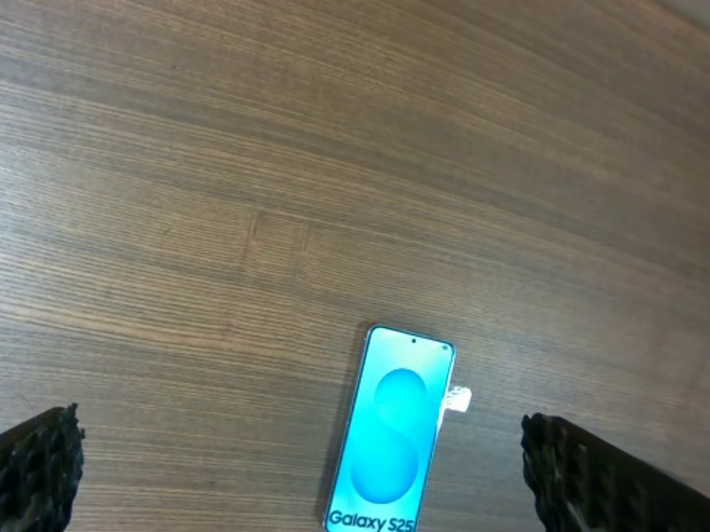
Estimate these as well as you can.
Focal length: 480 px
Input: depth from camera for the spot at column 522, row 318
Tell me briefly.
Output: Depth: 0.396 m.
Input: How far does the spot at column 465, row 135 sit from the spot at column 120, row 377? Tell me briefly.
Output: ~0.302 m
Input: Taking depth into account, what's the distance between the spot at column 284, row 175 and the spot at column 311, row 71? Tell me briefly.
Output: About 0.077 m, straight-line.
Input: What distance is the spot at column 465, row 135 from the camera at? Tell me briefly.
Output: 0.381 m from the camera.
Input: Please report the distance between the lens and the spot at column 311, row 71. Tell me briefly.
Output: Around 0.335 m.
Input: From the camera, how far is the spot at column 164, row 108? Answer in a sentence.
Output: It's about 0.296 m away.
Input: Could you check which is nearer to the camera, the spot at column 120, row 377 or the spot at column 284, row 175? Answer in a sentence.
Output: The spot at column 120, row 377 is the nearer one.
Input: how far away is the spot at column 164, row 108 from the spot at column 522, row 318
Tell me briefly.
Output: roughly 0.309 m
